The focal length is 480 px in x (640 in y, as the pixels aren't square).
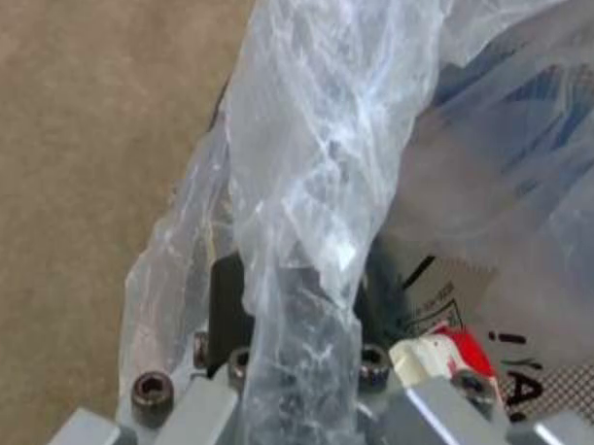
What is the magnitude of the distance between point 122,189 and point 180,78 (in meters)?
0.145

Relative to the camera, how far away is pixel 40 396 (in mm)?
387

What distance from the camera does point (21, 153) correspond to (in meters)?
0.451

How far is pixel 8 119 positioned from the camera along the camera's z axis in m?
0.454

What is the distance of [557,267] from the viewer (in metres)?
0.230

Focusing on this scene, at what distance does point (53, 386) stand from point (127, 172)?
188 mm

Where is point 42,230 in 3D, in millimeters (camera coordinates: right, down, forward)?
(-249, 6, 436)

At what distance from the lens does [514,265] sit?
240 mm

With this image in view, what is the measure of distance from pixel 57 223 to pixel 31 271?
0.045 meters

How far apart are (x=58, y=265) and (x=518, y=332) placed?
38.6 centimetres

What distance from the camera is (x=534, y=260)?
0.235 metres

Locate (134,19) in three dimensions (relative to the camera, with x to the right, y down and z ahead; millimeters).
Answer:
(-201, -188, 573)

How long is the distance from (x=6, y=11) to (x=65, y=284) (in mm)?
250

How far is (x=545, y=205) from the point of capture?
224 mm

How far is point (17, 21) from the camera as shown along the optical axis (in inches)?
19.48

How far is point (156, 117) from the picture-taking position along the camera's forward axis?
21.32 inches

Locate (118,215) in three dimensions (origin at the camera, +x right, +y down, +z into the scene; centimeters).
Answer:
(-18.8, -0.6, 48.0)

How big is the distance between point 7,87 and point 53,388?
0.245 metres
